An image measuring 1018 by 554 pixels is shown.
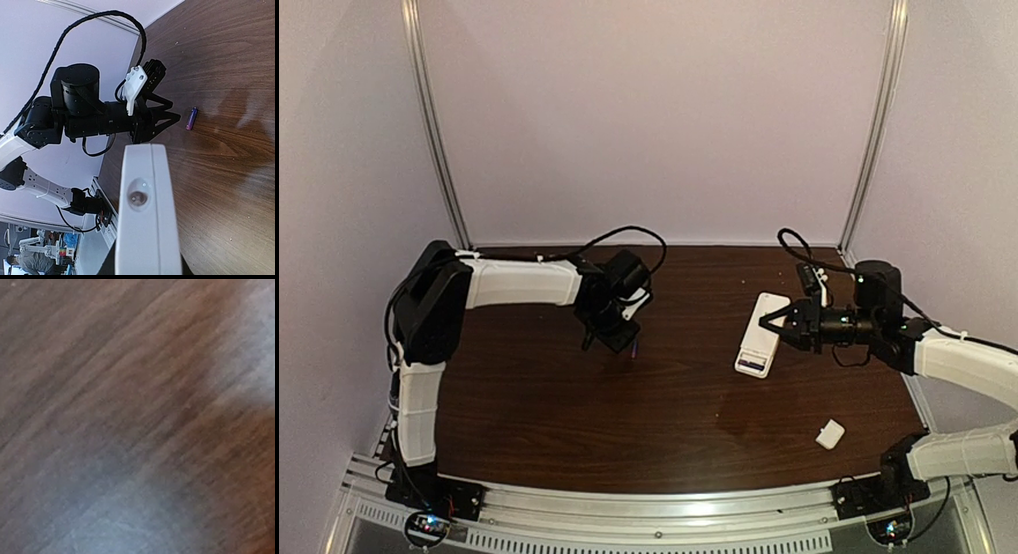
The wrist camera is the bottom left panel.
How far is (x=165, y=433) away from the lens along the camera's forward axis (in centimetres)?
11.6

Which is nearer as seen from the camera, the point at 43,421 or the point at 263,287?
the point at 263,287

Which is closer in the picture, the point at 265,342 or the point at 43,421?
the point at 265,342

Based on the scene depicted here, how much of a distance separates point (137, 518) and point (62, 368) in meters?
0.046

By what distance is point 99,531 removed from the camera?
0.122 metres

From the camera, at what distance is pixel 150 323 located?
117 mm

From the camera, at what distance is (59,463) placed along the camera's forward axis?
0.415 feet

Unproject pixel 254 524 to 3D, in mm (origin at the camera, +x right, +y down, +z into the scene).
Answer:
(29, 27, 108)

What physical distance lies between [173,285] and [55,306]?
35 mm

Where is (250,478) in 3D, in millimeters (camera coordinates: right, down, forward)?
(28, 15, 108)

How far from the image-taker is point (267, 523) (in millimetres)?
106

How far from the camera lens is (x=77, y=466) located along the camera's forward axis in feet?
0.409

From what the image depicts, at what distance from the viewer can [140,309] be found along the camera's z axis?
4.67 inches

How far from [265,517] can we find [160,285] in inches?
2.59

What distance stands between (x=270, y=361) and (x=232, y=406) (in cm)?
1.5

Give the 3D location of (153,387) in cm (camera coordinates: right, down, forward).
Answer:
(0.4, -0.8, 11.7)

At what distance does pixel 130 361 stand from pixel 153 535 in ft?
0.152

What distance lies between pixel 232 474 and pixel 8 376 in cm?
7.2

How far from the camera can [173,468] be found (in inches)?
4.53

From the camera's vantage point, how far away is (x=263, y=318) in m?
0.107
